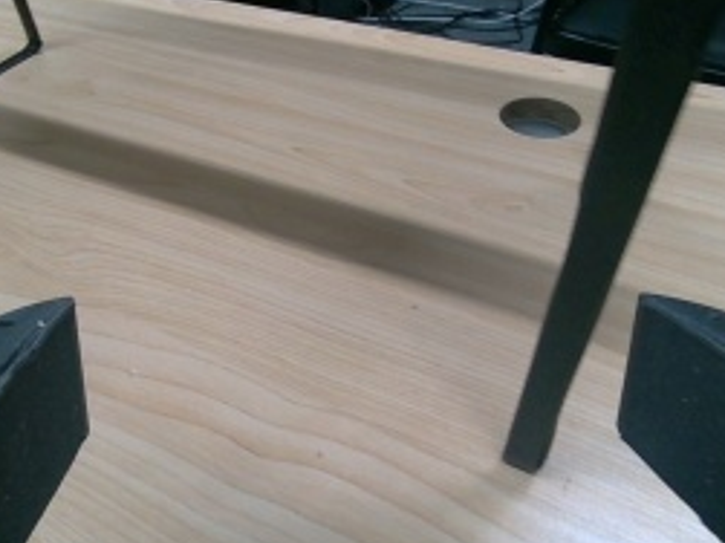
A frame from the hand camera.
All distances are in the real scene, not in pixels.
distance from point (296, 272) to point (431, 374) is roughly 8.4 centimeters
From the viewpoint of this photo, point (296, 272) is 30.1 centimeters away.
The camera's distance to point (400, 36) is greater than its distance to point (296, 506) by 27.4 centimeters.
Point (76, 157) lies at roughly 37.3 centimeters from the camera.
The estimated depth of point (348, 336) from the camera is 27.2 centimeters.
